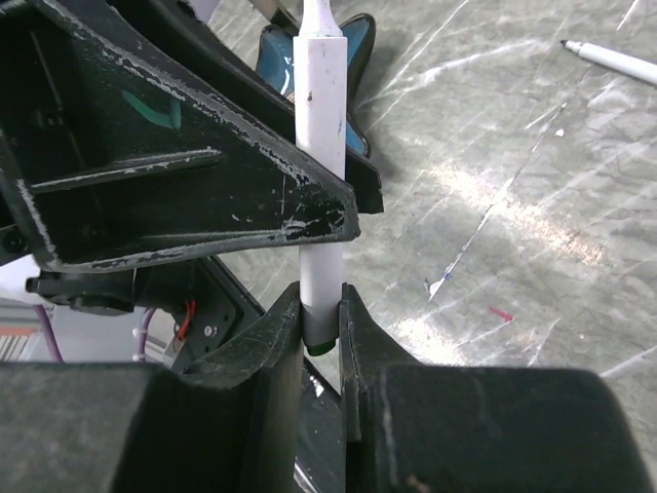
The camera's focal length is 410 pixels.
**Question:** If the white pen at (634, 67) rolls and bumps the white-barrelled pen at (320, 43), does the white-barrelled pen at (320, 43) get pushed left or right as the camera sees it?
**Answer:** Left.

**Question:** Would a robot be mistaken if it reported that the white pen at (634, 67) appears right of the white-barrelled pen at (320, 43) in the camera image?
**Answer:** No.

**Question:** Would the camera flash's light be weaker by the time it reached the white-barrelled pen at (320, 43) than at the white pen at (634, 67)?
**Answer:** No.

